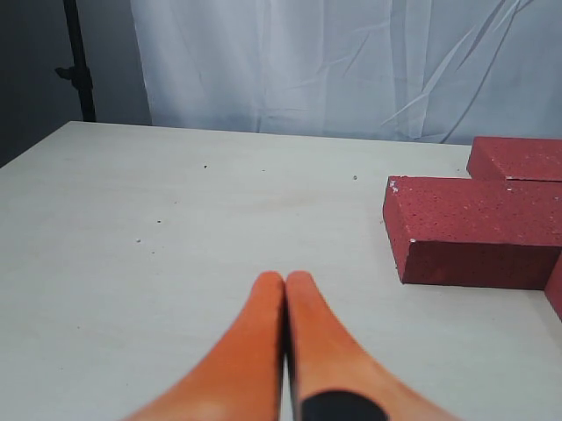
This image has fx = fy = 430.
Question: What's the distance to the point at (204,66) from the camera position? Measure in cm.
Answer: Around 70.1 cm.

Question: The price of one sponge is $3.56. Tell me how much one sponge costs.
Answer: One sponge costs $3.56.

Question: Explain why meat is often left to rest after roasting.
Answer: Resting lets the juices settle back into the meat, so it stays moist when cut.

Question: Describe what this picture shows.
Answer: A pale tabletop with dark red blocks on its right side, a whitish plastic-like sheet behind it, and an orange gripper reaching in from the bottom.

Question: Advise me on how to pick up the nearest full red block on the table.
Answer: Grip it firmly on two opposite sides and lift it straight up, keeping clear of the blocks next to it.

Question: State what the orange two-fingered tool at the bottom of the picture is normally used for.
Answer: Grasping and holding objects

